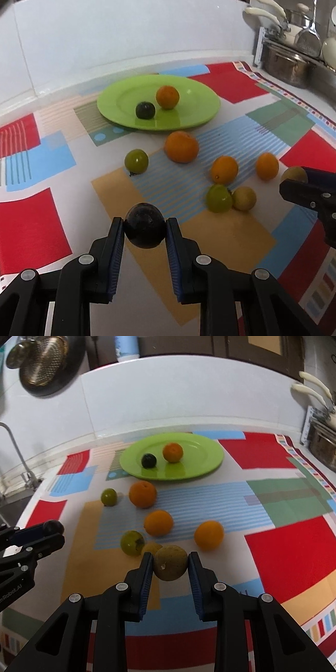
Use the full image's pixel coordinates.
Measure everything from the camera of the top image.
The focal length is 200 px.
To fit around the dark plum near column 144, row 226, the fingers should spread 2.4 centimeters.
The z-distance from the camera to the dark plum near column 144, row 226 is 10.5 centimeters.
